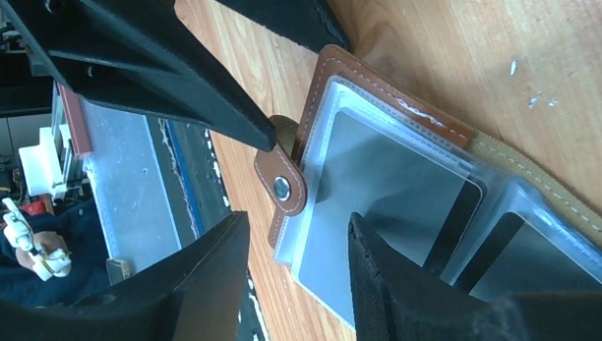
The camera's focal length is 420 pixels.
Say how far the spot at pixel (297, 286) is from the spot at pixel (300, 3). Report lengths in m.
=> 0.149 meters
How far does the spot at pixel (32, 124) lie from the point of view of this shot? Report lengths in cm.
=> 387.2 centimeters
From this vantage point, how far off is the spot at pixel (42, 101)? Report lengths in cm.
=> 401.4 centimeters
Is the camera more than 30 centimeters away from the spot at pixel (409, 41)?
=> No
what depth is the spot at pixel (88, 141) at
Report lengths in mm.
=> 685 millimeters
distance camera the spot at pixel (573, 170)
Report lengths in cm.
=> 10.6 centimeters
